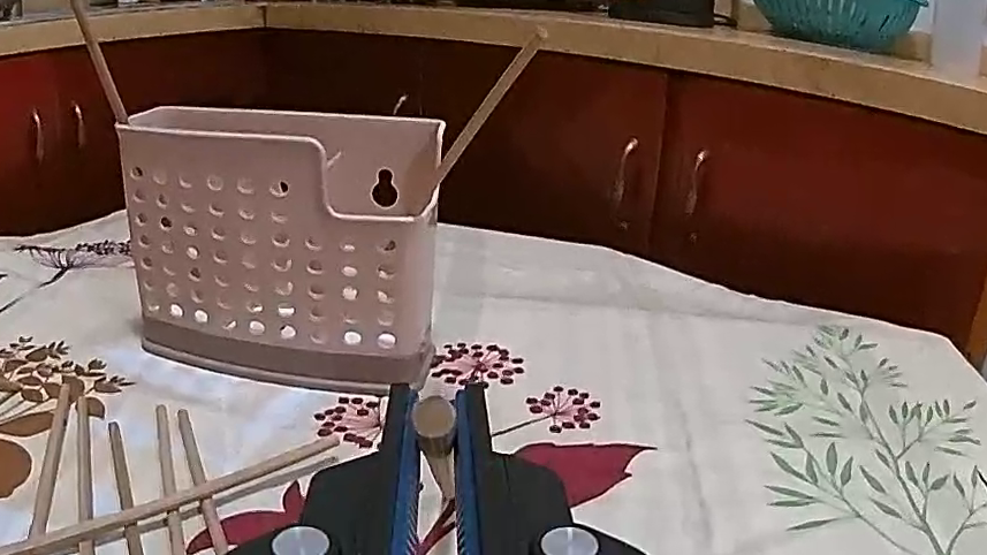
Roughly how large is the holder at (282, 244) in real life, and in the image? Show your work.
True size ≈ 16.1 cm
Edges: (270, 380), (284, 111)
Size in the image = √((284 - 270)² + (380 - 111)²) = 269 px
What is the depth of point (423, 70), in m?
0.94
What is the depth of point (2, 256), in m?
0.55
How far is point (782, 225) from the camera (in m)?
0.67
